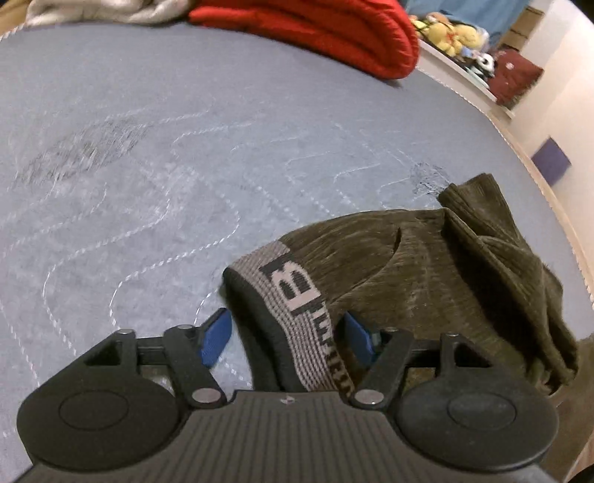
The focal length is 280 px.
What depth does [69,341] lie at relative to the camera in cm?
12.8

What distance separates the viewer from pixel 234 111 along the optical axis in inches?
12.22

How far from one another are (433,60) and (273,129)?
127.7cm

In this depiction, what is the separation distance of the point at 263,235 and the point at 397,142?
33.2 centimetres

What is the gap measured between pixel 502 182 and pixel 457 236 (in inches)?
21.44

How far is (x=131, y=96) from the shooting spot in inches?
10.59

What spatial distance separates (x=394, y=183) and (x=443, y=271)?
0.138 meters

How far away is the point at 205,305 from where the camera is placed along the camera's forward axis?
0.581ft

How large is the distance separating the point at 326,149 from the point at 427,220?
5.78 inches

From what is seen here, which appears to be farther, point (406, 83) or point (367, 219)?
point (406, 83)

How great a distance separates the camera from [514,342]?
0.758ft

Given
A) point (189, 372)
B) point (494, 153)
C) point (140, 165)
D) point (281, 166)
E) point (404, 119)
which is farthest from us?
point (494, 153)

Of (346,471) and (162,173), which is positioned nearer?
(346,471)

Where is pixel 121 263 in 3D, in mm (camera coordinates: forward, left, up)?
(170, 117, -9)

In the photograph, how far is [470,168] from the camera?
0.519 meters

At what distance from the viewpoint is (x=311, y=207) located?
0.261 metres

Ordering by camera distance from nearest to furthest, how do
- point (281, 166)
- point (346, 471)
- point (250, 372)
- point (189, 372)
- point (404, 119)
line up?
point (346, 471), point (189, 372), point (250, 372), point (281, 166), point (404, 119)

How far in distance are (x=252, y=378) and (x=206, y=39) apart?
61.5cm

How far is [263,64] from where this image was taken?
43.0cm

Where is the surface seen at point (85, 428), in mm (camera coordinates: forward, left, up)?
(41, 47, -41)

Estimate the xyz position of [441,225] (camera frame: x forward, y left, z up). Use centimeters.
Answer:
(28.9, -17.5, 2.8)

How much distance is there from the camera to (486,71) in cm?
107.8
